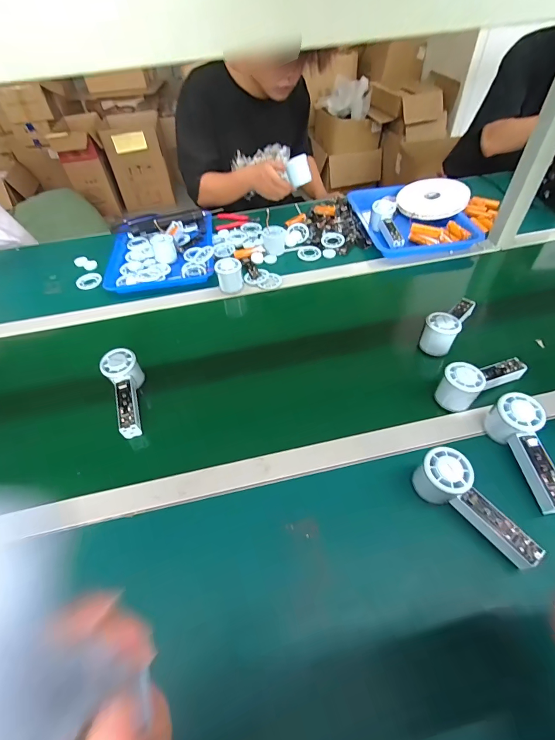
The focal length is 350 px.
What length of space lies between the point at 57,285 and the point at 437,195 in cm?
101.4

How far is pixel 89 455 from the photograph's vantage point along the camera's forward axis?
40.29 inches

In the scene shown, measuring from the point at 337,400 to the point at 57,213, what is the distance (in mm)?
2552

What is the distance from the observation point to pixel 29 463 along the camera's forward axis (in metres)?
0.902

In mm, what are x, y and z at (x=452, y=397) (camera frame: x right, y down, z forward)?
(274, 43, 542)

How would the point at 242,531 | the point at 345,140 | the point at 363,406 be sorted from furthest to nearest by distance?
the point at 345,140, the point at 363,406, the point at 242,531

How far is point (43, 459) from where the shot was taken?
93.0cm

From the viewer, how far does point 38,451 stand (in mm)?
920

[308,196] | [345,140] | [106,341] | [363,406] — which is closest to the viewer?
[363,406]

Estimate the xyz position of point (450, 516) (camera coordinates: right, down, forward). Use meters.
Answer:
(0.221, 0.187, 0.443)

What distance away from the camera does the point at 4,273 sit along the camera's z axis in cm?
87.8

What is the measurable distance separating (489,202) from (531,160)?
0.250 meters

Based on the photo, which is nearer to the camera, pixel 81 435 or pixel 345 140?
pixel 81 435

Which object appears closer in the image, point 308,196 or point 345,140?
point 308,196

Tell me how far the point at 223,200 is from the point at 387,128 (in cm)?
194.9

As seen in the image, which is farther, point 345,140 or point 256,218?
point 345,140

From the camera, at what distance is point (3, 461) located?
0.857m

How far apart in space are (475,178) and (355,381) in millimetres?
973

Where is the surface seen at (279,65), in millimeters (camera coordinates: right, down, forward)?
(5, -759, 861)

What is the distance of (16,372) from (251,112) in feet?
3.109

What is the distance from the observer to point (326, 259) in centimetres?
85.6

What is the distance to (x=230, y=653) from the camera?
0.342 m

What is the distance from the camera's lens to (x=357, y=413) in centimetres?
58.0
